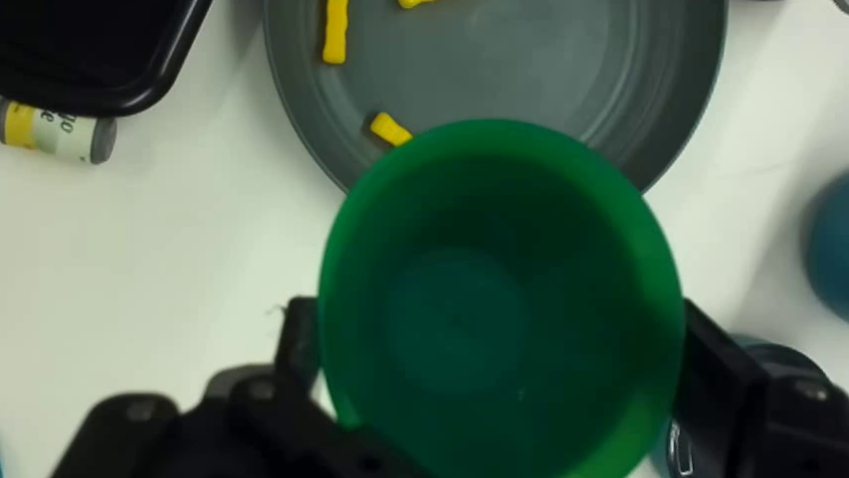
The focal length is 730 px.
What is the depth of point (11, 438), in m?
0.402
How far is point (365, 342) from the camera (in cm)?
17.0
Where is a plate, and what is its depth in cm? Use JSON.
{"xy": [551, 46], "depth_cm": 41.6}
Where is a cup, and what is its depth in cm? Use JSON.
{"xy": [501, 316], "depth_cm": 18.5}
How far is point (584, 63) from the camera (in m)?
0.416
